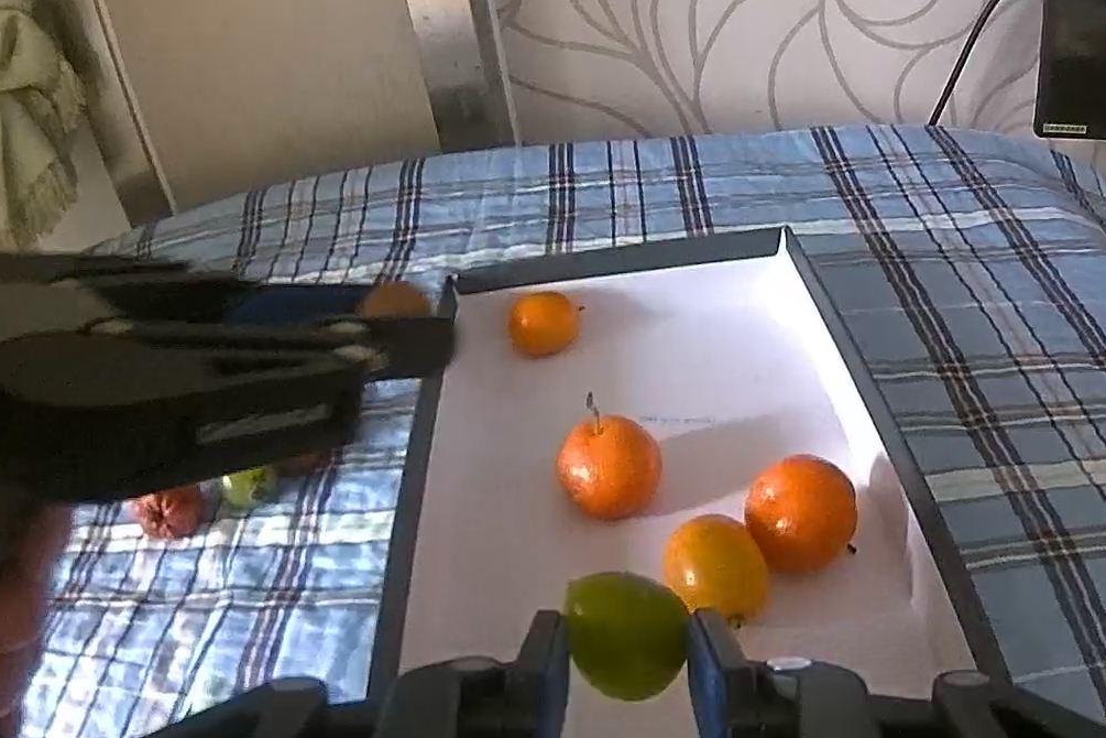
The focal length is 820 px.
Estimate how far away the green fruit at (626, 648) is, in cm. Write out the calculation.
True size ≈ 2.4 cm
Opposite edges: (626, 572), (626, 699)
Size in the image = 699 − 572 = 127 px
Depth = focal length × true size / size in the image = 820 × 2.4 / 127 = 15.5 cm
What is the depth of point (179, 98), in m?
0.629
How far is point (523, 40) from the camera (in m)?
0.659
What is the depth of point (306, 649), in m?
0.285
